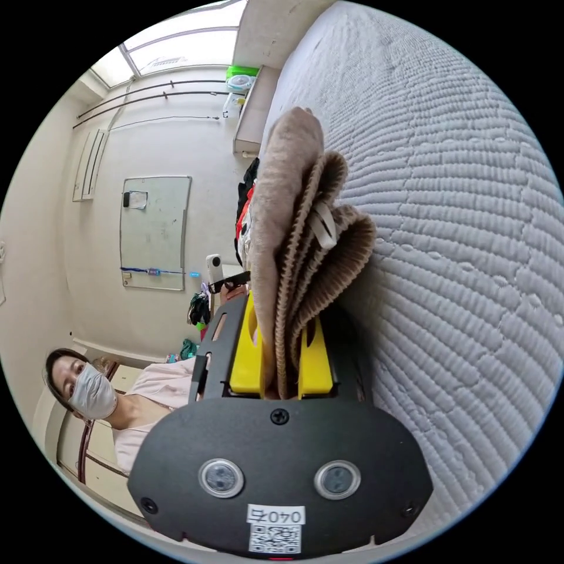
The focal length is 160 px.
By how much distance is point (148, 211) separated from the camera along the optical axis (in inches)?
52.58

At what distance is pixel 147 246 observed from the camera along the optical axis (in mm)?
1459

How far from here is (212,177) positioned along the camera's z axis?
1.438m

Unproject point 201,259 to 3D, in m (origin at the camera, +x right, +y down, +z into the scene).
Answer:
(-0.926, -0.312, 1.721)

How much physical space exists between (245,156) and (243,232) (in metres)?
1.216

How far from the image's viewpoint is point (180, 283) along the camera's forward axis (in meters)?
1.739

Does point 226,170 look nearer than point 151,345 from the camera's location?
Yes

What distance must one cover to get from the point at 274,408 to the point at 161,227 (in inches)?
81.07

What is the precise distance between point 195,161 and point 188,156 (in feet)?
0.392

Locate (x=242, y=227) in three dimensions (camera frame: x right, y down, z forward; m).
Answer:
(-0.232, -0.346, 0.890)

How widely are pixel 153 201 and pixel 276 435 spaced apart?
2149 mm

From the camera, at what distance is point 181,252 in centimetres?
162.3

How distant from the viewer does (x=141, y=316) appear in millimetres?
1718

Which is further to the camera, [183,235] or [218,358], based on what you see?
[183,235]

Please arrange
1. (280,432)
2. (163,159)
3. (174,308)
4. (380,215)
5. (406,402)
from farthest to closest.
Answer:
(174,308)
(163,159)
(380,215)
(406,402)
(280,432)

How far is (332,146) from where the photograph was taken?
0.448 feet

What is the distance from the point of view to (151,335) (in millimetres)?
1855

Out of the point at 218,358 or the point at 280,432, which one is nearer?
the point at 280,432

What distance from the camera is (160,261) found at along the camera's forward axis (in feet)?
5.151

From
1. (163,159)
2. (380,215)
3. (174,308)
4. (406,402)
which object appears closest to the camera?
(406,402)

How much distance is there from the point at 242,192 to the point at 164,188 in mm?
1178

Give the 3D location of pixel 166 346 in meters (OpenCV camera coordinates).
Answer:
(-1.720, 0.868, 1.989)

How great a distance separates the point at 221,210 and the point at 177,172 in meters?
0.702
